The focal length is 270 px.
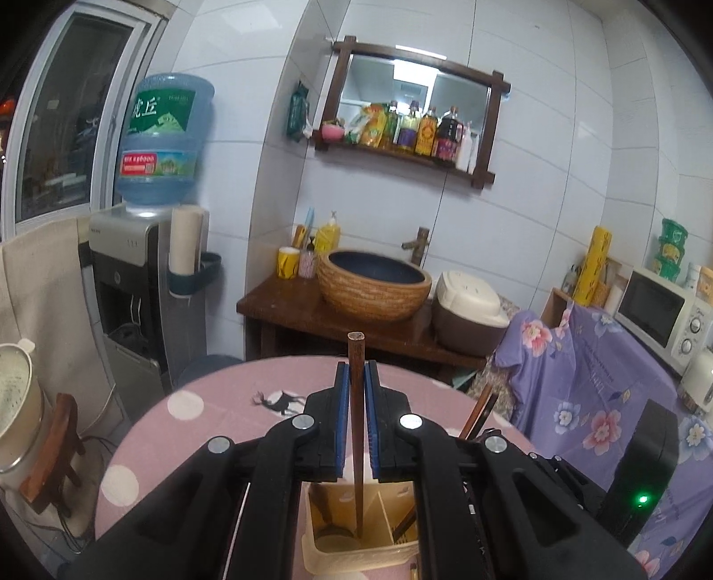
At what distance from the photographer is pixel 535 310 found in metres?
1.167

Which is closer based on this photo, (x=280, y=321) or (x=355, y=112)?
(x=280, y=321)

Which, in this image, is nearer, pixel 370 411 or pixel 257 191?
pixel 370 411

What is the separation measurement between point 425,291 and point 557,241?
80.6 cm

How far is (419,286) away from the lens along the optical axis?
79.9cm

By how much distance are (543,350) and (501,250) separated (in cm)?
53.8

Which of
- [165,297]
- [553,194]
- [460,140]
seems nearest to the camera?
[165,297]

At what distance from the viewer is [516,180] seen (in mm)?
964

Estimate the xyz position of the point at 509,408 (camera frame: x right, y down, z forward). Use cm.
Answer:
(50.0, 35.8, 74.4)

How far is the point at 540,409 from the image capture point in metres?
0.693

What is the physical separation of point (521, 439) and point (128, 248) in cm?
103.6

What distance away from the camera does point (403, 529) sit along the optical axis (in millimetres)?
208

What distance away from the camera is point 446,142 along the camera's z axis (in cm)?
84.9

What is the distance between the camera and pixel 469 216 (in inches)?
41.54

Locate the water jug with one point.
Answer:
(163, 138)

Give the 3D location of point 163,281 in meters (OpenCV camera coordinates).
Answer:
(-0.524, -0.048, 0.604)

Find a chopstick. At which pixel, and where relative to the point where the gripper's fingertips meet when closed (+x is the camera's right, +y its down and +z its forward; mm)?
(357, 428), offset (0, 27, -9)

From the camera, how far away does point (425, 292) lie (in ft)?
2.760

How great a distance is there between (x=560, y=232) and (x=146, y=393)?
183.3 cm
